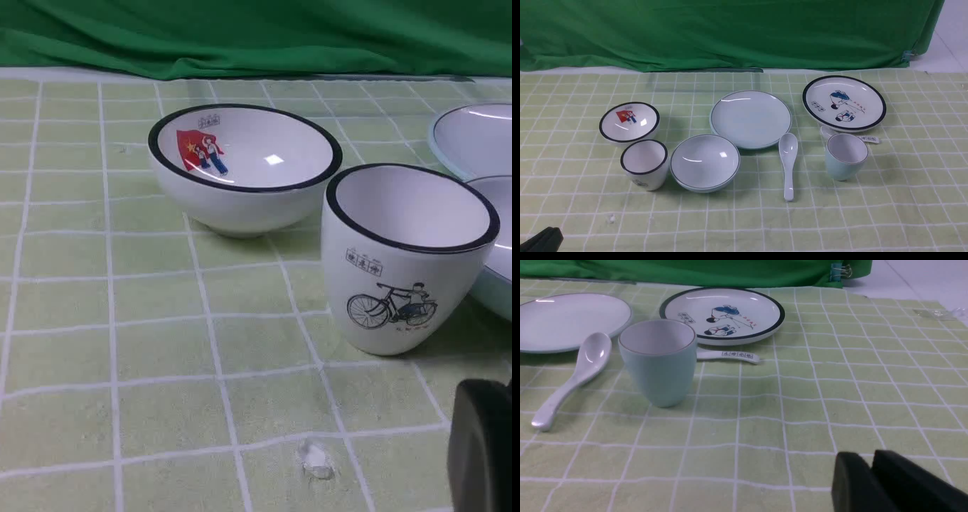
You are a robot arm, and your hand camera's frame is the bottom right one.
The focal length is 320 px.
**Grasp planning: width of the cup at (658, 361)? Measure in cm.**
About 6.6 cm across.

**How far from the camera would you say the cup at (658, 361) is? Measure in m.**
Approximately 0.284 m.

